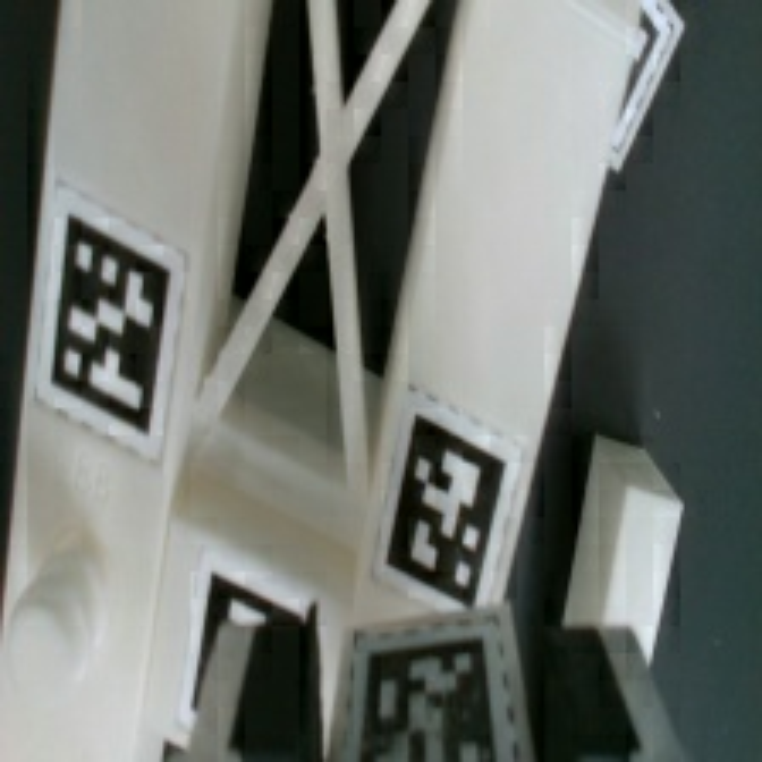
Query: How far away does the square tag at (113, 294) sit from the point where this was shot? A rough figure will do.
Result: approximately 4 inches
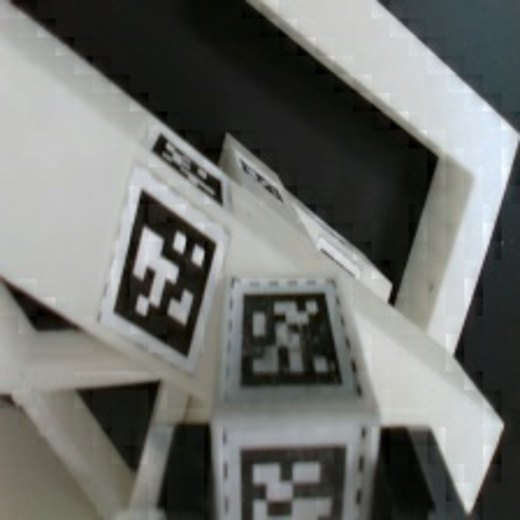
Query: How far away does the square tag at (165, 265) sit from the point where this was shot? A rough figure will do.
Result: approximately 4 inches
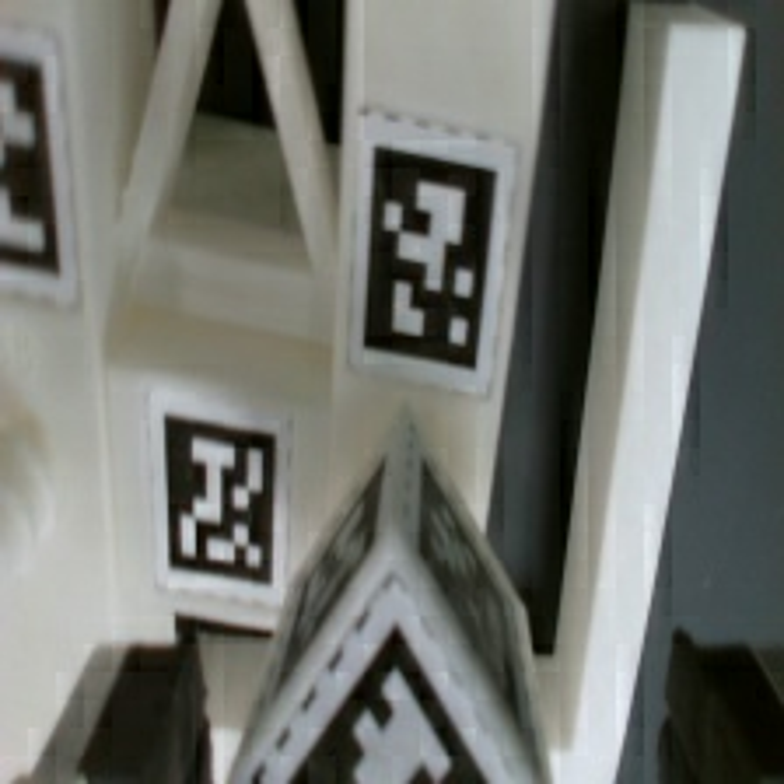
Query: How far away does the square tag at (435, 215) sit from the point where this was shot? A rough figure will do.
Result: approximately 3 inches
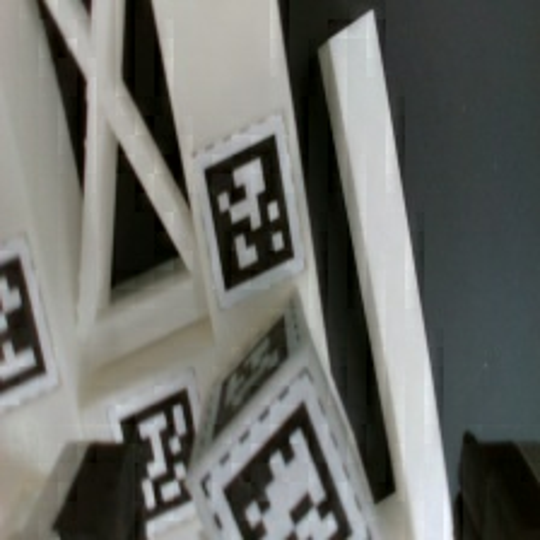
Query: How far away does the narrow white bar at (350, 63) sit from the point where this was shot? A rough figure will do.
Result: approximately 7 inches
